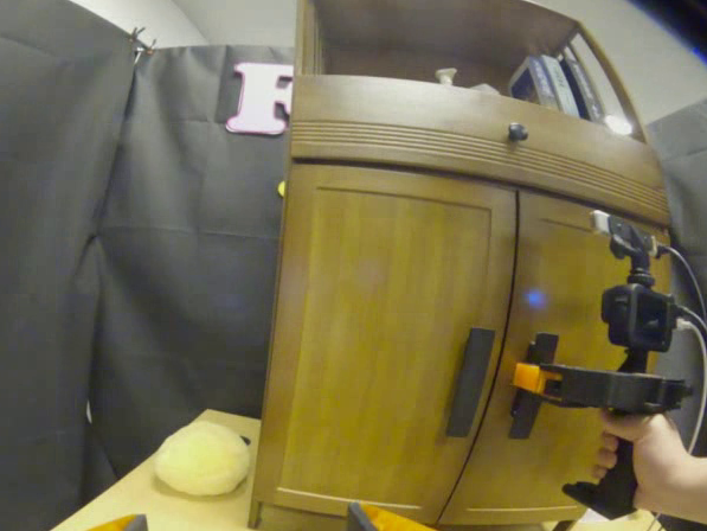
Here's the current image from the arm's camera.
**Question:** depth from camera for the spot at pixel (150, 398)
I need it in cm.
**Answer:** 84.9 cm

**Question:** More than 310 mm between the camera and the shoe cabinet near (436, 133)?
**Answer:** yes

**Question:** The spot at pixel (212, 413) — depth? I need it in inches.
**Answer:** 33.1 in

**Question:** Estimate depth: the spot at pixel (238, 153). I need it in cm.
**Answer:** 90.4 cm

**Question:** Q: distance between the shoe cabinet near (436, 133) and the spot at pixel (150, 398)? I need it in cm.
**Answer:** 96.7 cm

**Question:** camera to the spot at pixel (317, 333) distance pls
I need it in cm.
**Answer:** 38.2 cm

